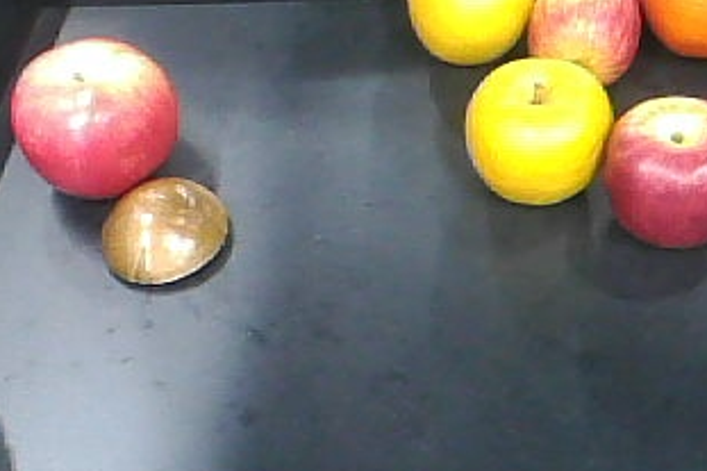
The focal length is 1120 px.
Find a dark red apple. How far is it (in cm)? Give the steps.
Pixel: (92, 103)
Endpoints: (12, 117), (178, 117)
Size in the image = 178 - 12 = 166 px
True size: about 9.1 cm
Depth = focal length * true size / size in the image = 1120 * 9.1 / 166 = 61.4 cm
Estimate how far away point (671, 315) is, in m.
0.582
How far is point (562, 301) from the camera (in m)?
0.594
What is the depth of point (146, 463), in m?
0.545
